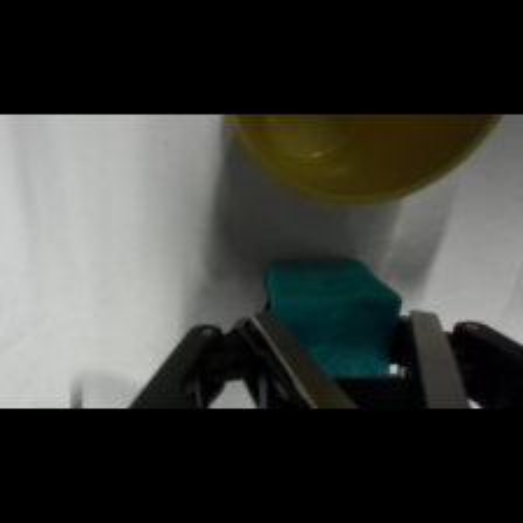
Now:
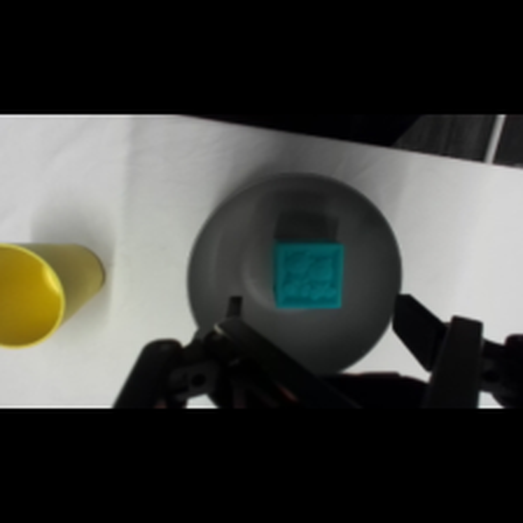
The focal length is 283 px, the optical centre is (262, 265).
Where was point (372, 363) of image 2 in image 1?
out of view
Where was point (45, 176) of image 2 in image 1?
out of view
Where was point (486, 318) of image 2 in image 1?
out of view
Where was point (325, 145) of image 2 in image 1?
out of view
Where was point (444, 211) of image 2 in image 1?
out of view
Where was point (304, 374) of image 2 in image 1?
on the gripper
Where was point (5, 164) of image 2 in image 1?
out of view
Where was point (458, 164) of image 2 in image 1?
out of view
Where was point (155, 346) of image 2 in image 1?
on the gripper
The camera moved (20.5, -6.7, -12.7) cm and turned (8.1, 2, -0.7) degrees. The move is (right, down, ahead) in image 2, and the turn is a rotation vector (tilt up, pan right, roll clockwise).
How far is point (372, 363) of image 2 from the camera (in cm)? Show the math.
In image 1: out of view, so can't triangulate
Depth by eye ≈ 31.2 cm
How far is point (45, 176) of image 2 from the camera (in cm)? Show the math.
In image 1: out of view, so can't triangulate
Depth by eye ≈ 26.2 cm
